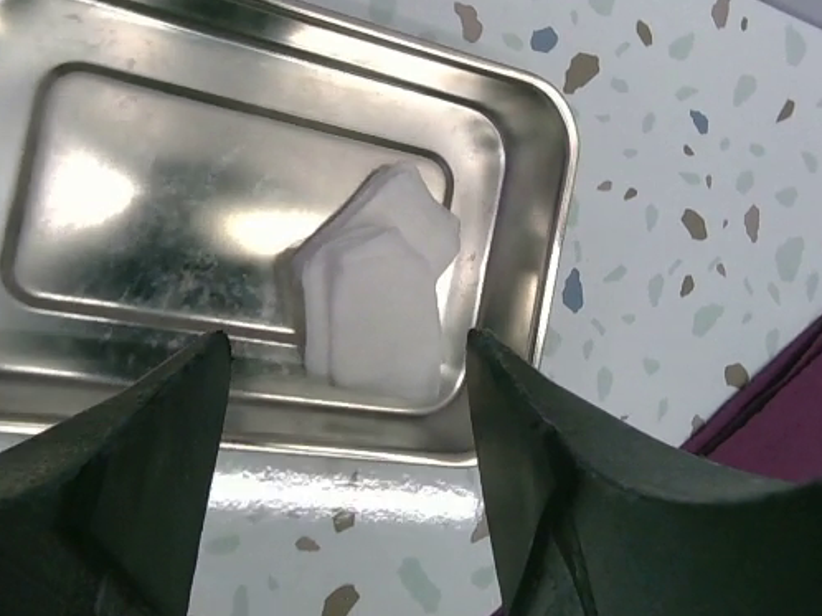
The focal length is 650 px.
What forward advance puts the fingertips level with the deep purple cloth at (821, 413)?
About 8.7 cm
Which side of the fingers is the deep purple cloth at (821, 413) on, and how far over?
Right 26.4 cm
